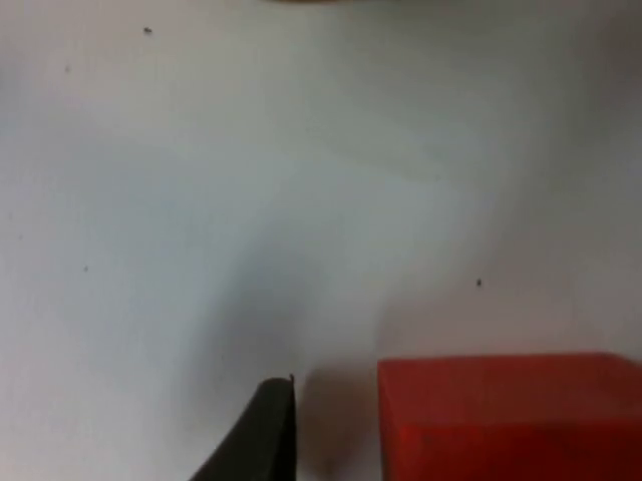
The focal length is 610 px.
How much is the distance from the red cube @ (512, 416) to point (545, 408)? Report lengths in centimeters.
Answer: About 0.6 cm
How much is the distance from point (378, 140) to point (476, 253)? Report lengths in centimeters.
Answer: About 3.1 cm
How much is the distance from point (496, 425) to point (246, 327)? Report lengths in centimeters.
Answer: About 6.2 cm
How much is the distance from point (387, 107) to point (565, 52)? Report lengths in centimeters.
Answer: About 3.8 cm
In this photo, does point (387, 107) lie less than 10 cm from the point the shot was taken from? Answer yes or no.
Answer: No
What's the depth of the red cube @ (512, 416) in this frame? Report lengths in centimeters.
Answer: About 8.6 cm
